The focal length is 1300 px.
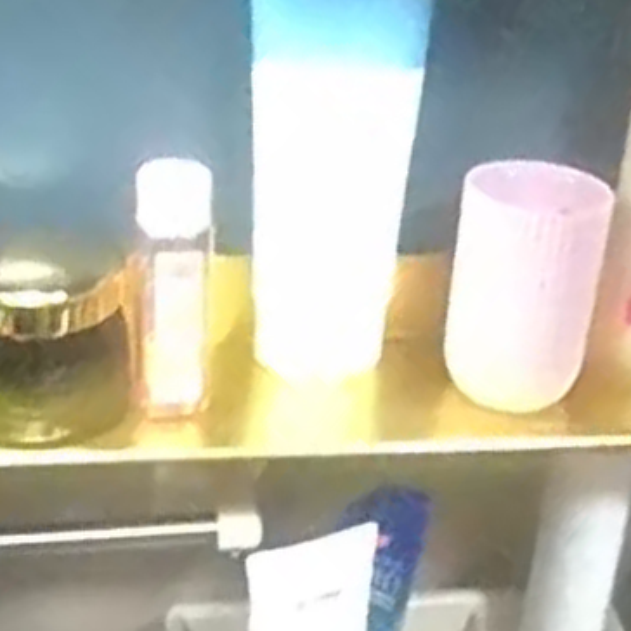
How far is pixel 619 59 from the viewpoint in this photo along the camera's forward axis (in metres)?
0.54

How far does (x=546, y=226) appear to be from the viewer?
505mm

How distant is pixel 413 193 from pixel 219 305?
0.10m

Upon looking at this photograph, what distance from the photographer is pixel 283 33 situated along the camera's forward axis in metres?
0.51

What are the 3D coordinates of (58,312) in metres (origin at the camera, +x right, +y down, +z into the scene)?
(-0.098, -0.001, 0.494)

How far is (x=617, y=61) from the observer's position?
0.54m

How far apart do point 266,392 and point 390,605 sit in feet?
0.38

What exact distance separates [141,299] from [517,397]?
0.17 meters

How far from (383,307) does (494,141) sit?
86mm

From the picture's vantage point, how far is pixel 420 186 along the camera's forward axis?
0.57 metres

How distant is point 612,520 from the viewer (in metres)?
0.62

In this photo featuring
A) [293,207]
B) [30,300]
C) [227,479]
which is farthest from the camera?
[227,479]

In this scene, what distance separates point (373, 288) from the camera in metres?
0.56

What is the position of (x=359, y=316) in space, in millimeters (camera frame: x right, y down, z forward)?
(19, 0, 567)

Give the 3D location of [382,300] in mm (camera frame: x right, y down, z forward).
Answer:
(29, -6, 566)

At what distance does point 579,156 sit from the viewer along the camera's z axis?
557mm

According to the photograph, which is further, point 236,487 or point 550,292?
point 236,487

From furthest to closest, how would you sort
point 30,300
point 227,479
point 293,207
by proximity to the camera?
point 227,479, point 293,207, point 30,300

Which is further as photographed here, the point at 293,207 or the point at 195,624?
the point at 195,624

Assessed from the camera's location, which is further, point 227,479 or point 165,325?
point 227,479

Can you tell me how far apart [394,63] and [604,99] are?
95 mm

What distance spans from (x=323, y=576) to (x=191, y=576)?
0.494 ft

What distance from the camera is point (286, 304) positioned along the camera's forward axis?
56.2 centimetres
